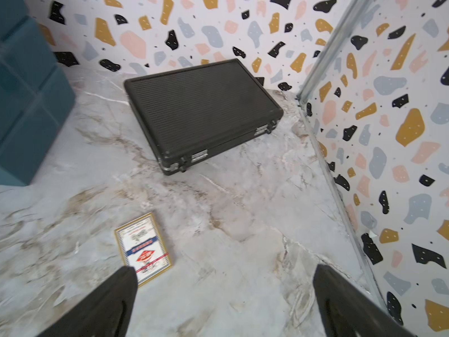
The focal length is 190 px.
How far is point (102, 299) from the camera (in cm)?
7.1
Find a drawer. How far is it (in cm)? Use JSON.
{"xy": [4, 101], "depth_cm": 24.2}
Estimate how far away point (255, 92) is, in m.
0.449
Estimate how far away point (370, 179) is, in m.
0.416
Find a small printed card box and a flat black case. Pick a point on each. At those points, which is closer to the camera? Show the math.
Small printed card box: at (143, 247), depth: about 28.5 cm
Flat black case: at (203, 114), depth: about 38.1 cm
Comparison: 28.5 < 38.1
Closer to the camera: small printed card box
